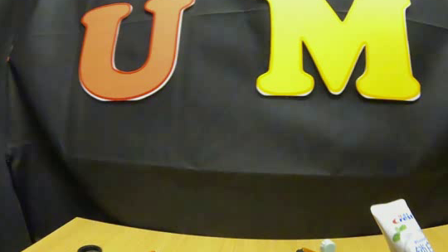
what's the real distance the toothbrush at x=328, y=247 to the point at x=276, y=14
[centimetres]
Roughly 48.0 cm in a straight line.
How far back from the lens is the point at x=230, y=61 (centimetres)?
Around 51.4 cm.
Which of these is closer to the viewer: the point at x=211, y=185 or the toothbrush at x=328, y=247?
The toothbrush at x=328, y=247 is closest.
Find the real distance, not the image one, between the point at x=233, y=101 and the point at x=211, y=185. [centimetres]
It's about 19.2 cm.
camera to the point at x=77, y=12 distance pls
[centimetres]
Looks like 56.7 cm.
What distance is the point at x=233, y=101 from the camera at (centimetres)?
The depth is 51.0 cm.
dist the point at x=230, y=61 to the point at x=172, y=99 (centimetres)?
Roughly 14.4 cm.
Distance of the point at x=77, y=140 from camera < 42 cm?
no
